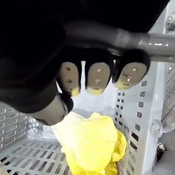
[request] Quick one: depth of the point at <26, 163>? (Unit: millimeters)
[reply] about 264 millimeters
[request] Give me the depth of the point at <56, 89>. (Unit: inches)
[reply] about 3.2 inches
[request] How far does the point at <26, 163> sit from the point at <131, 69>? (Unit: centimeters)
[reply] about 27.7 centimeters
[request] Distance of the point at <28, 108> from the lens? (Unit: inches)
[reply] about 2.9 inches
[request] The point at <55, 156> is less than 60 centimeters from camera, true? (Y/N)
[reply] Y
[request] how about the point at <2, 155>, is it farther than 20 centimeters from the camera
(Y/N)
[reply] Y
